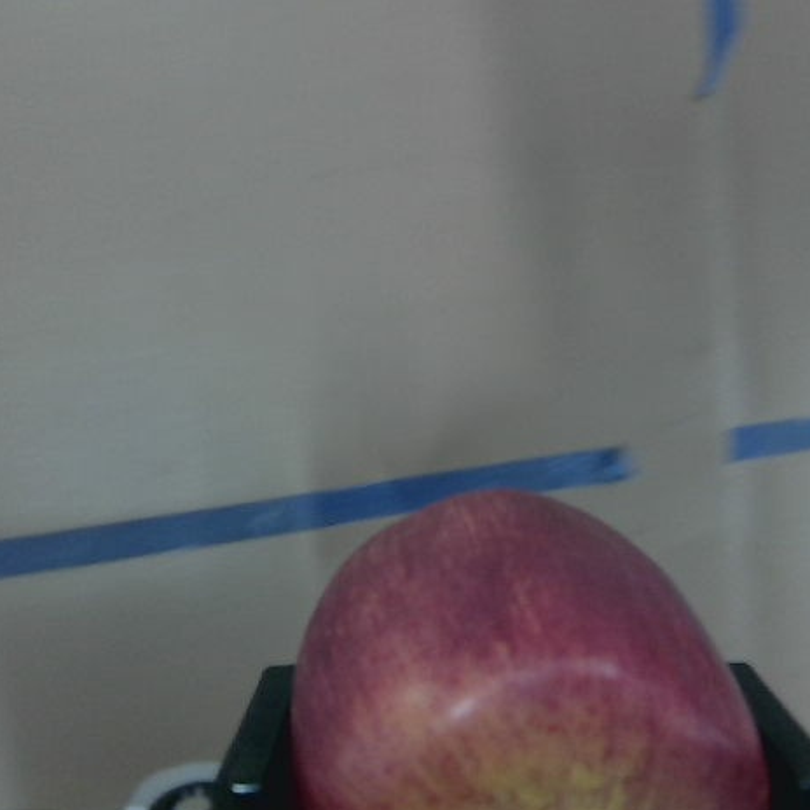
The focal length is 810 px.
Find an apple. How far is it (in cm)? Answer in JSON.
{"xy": [503, 664], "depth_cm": 10.6}
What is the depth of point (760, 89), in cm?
23.2
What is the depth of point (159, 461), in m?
0.215
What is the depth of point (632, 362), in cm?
23.1
